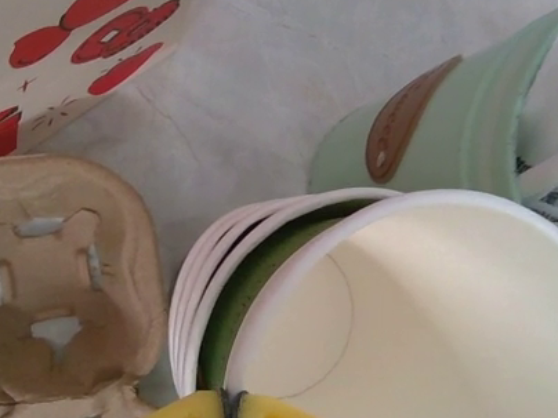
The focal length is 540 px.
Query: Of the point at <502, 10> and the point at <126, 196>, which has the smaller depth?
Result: point at <126, 196>
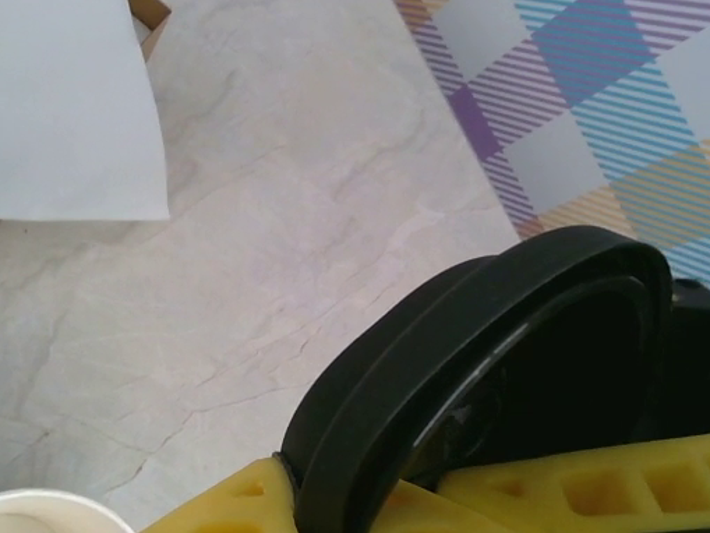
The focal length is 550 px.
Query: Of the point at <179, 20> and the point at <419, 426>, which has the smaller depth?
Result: point at <419, 426>
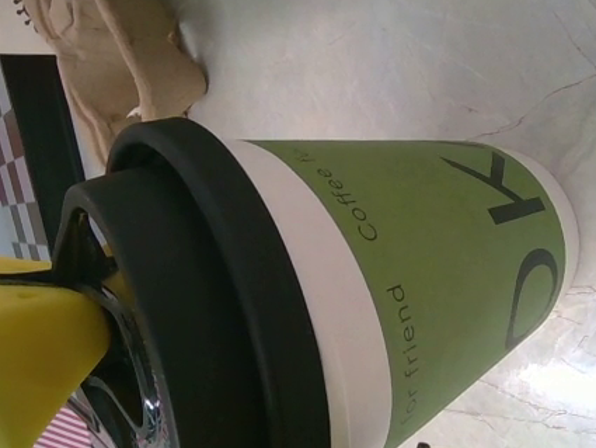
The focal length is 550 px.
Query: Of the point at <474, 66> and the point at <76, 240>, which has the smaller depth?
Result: point at <76, 240>
